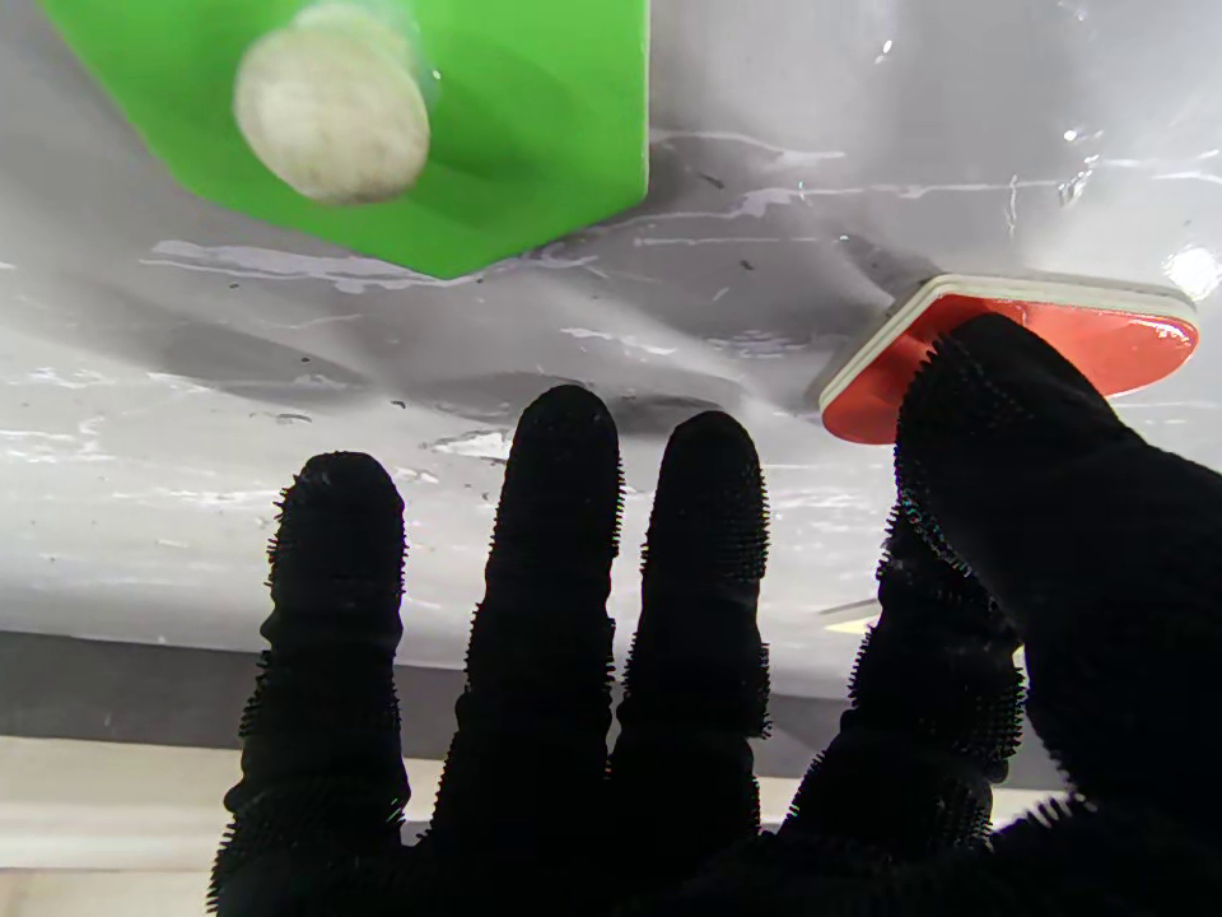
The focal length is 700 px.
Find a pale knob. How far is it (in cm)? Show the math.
Position in the image: (421, 122)
Endpoints: (237, 123), (419, 87)
Size in the image = sqrt((419 - 237)**2 + (123 - 87)**2) = 186 px
Physical size ~ 1.3 cm
Distance from the camera = focal length * physical size / size in the image = 700 * 1.3 / 186 = 4.9 cm
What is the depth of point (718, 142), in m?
0.065
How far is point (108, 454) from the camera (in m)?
0.138
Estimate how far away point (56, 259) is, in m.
0.082
